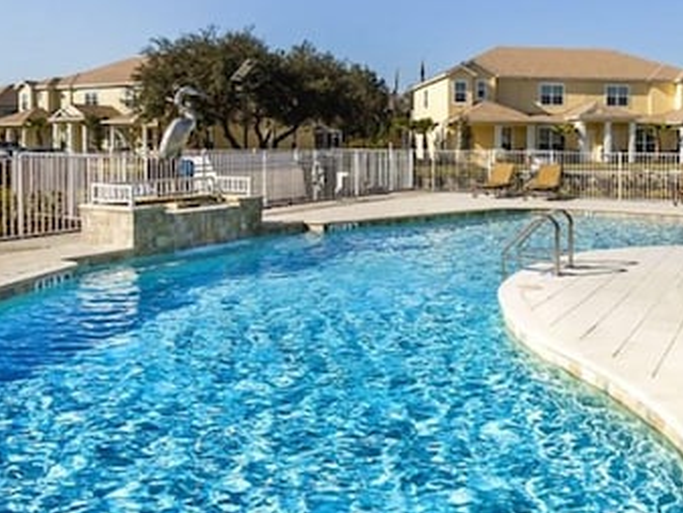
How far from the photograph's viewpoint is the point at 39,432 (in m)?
5.31

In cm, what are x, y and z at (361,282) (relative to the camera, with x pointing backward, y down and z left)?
(-1030, 34, -27)

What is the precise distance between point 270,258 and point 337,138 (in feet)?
106

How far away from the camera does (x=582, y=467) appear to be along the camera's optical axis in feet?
14.7

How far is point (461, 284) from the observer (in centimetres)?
997

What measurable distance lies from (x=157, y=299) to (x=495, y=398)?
4988mm

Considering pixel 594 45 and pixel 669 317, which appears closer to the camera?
pixel 669 317

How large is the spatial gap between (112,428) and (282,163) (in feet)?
47.1

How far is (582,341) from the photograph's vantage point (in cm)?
616

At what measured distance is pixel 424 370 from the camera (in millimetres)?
6449

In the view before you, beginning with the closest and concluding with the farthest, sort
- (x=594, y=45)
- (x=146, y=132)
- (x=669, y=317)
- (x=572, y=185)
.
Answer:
(x=669, y=317), (x=572, y=185), (x=146, y=132), (x=594, y=45)

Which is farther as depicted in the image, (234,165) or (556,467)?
(234,165)

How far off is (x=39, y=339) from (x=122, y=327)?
0.79 m

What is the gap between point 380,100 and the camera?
42517 mm

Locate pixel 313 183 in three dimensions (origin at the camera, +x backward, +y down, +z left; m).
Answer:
(-20.44, -1.89, 0.71)

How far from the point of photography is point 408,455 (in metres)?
4.79

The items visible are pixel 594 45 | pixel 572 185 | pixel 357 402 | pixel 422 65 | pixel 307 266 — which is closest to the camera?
pixel 357 402

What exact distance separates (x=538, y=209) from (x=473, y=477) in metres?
14.5

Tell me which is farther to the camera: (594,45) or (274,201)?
(594,45)

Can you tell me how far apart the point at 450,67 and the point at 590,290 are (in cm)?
3362

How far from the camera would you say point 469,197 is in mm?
21419

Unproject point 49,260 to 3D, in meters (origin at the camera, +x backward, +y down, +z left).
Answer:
(-10.42, 0.04, 3.70)

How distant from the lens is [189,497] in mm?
4335
